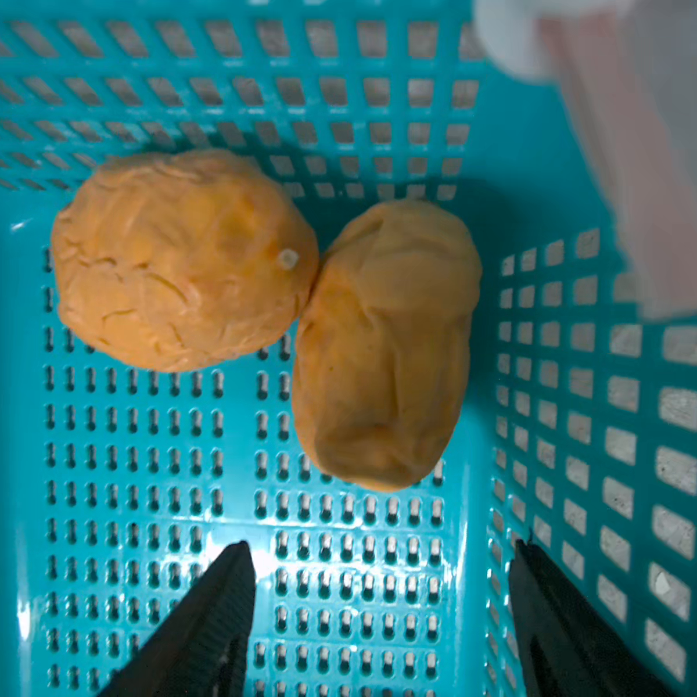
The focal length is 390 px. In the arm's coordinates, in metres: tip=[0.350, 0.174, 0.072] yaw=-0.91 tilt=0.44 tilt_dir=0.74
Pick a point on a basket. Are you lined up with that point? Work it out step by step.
Basket: pixel (39, 482)
Spot straight below the gripper: (393, 470)
Gap right in the image ≈ -0.154 m
Gap up in the image ≈ -0.009 m
Image right, in the arm's axes = (cos(yaw), sin(yaw)) = (cos(-0.91), sin(-0.91)) = (0.614, -0.790)
Image up, in the arm's axes = (-sin(yaw), cos(yaw)) = (0.790, 0.614)
Move = gap right × image right + gap up × image up = -0.154 × (0.614, -0.790) + (-0.009) × (0.790, 0.614) = (-0.102, 0.116) m
Goal = tip + move = (0.350, 0.174) + (-0.102, 0.116) = (0.248, 0.290) m
Length of the move = √((-0.102)² + 0.116²) = 0.154 m
Lined up (within 0.02 m)? 0.154 ≥ 0.02, so no
